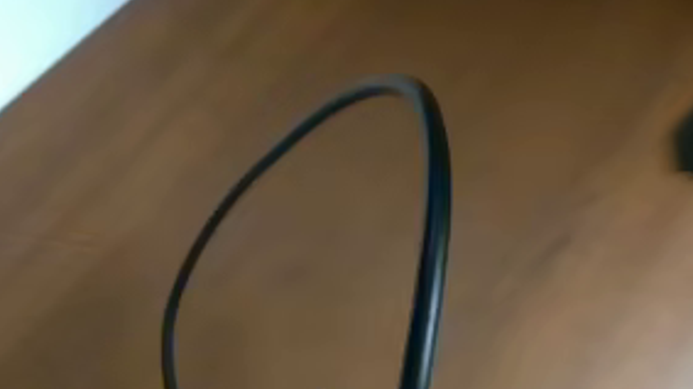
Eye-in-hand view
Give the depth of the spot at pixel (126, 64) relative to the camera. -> Around 669 mm.
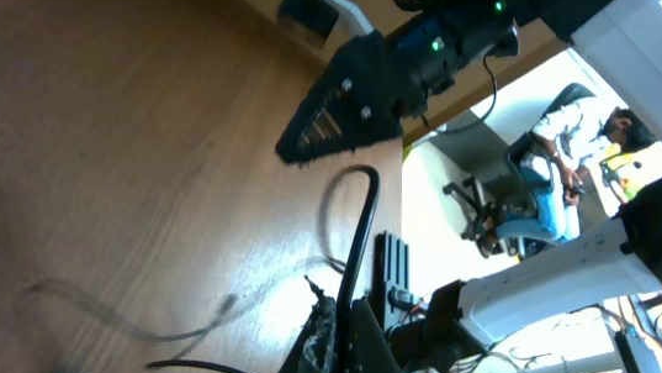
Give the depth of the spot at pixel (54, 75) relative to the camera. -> Around 467 mm.
